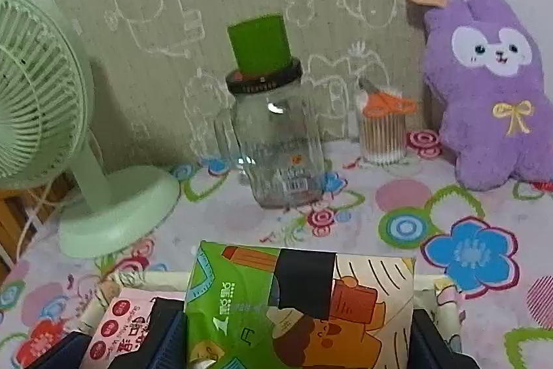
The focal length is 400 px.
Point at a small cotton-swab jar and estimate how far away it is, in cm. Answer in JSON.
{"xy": [382, 135], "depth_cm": 43.0}
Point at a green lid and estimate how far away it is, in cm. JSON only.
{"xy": [258, 41], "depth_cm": 32.9}
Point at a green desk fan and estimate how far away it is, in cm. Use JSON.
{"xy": [0, 82], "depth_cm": 25.4}
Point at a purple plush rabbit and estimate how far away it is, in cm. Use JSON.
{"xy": [484, 71], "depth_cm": 34.8}
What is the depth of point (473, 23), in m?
0.365
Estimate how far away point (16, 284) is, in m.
0.405
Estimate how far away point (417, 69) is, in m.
0.462
